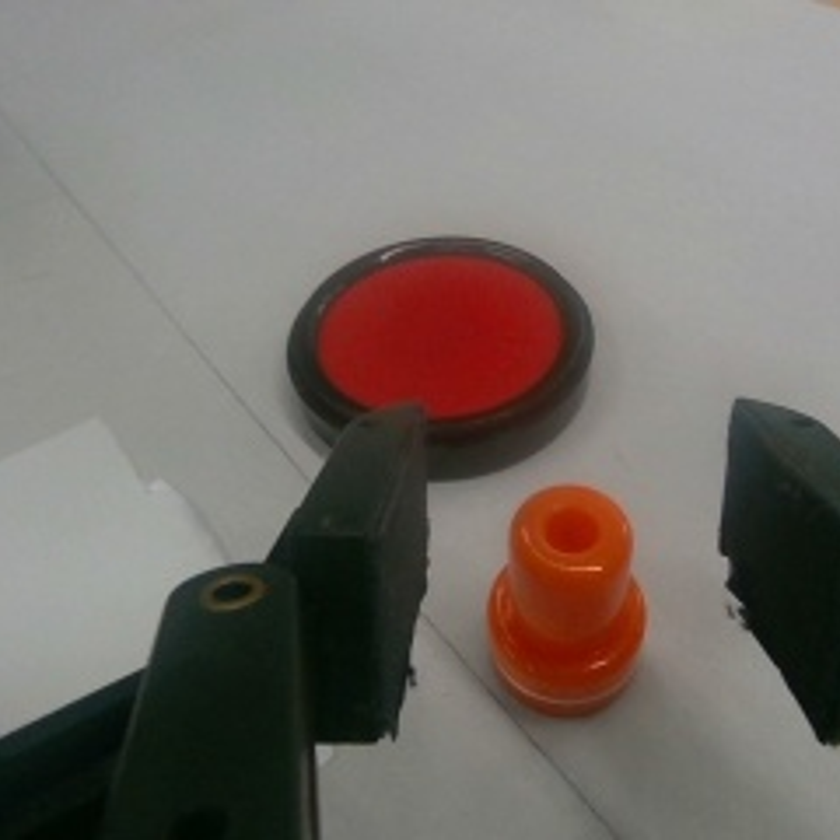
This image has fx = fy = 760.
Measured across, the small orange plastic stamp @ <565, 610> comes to 25 millimeters.
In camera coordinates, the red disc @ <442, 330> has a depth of 172 millimeters.
